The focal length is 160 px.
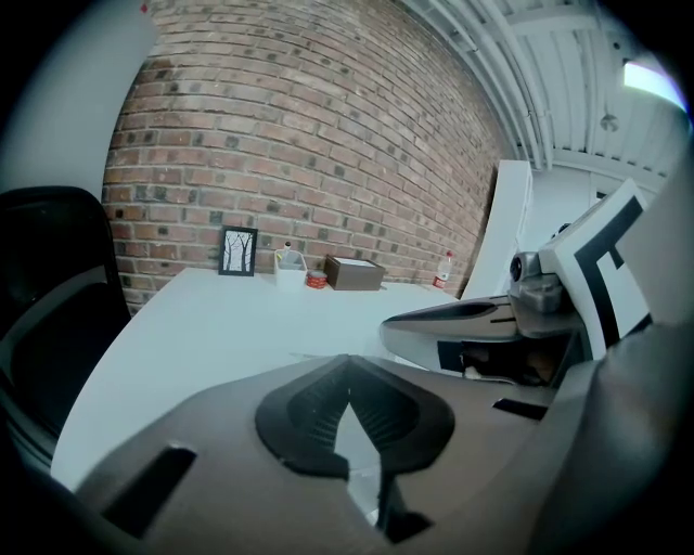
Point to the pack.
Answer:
(363, 477)

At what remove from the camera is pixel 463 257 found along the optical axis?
112.5 cm

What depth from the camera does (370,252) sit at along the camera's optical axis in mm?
705

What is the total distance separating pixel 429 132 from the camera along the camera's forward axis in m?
0.607

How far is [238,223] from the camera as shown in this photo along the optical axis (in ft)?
1.453

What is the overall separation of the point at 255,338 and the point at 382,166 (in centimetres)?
70.7

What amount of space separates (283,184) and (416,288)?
744 mm

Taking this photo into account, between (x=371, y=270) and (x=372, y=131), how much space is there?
54.0cm

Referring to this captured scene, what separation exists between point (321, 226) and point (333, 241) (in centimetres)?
7.5

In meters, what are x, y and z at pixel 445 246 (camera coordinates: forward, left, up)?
(0.953, -0.630, 0.185)

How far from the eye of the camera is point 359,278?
1.862ft

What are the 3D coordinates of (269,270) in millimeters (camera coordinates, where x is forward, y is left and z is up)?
(539, 270, 17)

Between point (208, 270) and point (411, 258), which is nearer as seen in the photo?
point (208, 270)

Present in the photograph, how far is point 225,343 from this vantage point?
0.225m

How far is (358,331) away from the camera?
0.360 metres

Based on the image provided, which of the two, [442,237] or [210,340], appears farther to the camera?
[442,237]

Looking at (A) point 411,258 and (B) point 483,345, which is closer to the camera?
(B) point 483,345

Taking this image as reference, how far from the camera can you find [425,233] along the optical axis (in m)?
0.825
